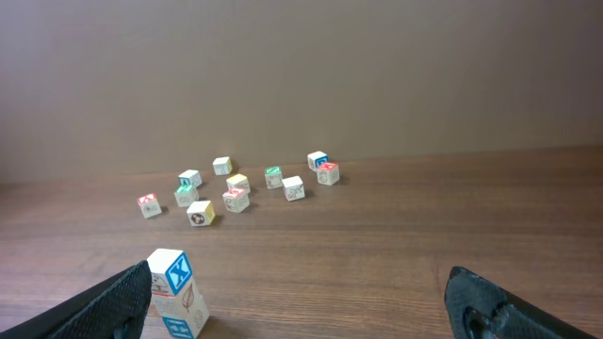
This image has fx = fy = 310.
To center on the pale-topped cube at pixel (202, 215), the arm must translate left.
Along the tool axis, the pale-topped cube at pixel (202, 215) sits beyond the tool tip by 0.332 m.
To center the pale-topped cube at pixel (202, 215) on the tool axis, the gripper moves 0.153 m left and 0.194 m down.
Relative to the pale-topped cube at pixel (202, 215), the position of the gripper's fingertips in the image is lower.
